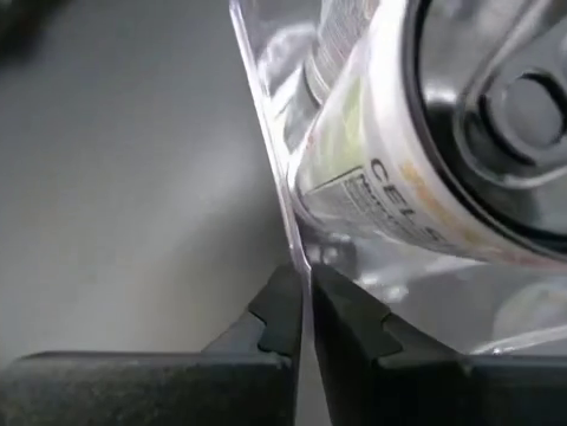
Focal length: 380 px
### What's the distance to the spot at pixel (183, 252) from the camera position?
21.0cm

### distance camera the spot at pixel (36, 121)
20.4cm

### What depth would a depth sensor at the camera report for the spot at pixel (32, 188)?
20.4cm

